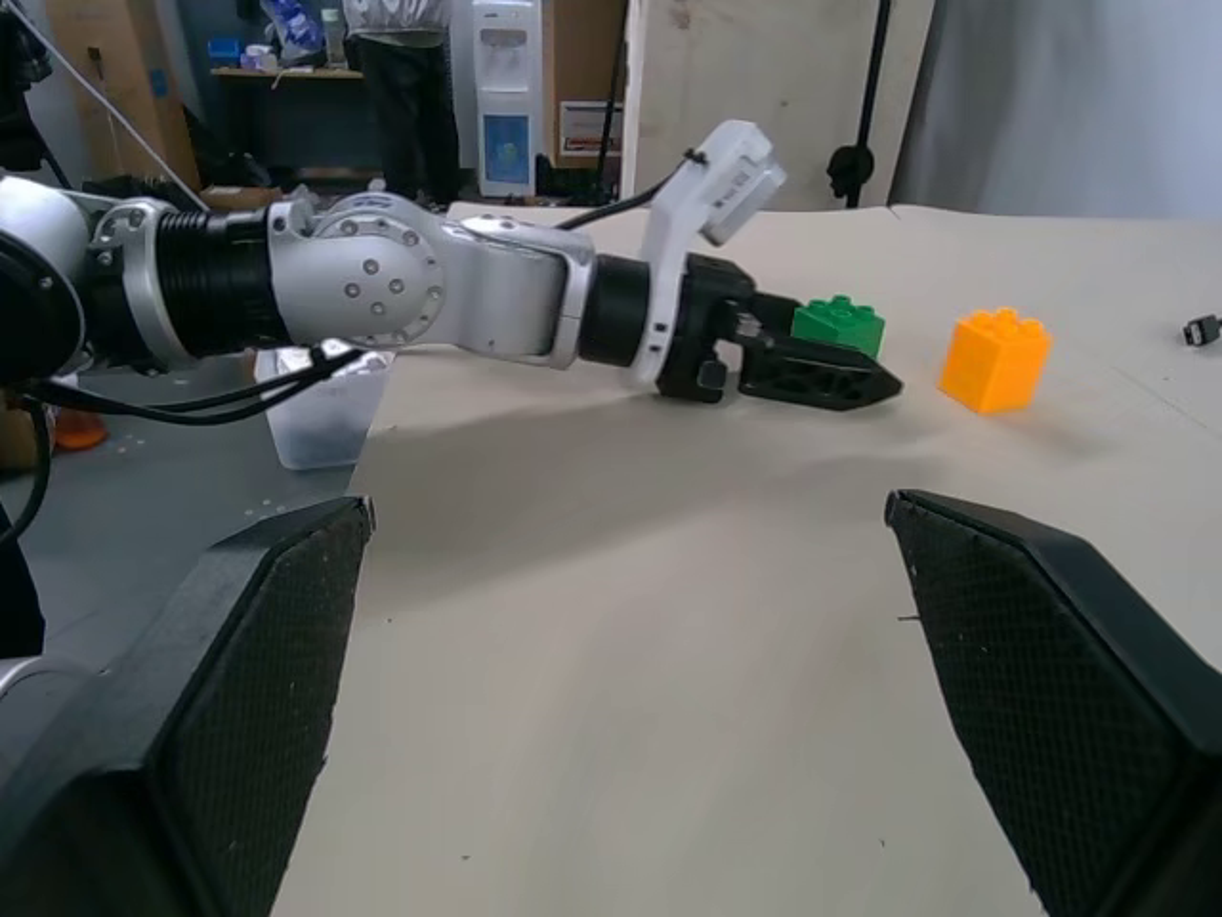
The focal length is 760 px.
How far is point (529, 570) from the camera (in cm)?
25.9
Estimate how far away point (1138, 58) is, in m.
0.893
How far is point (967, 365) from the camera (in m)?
0.365
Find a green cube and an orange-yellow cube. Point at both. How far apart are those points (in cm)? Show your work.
Green cube: at (842, 323), depth ≈ 35.9 cm
Orange-yellow cube: at (999, 348), depth ≈ 34.6 cm
Difference in the image plane ≈ 7.0 cm
Depth difference = 35.9 − 34.6 = 1.3 cm
Distance = √(difference in the image plane² + depth difference²) = √(7.0² + 1.3²) = 7.1 cm
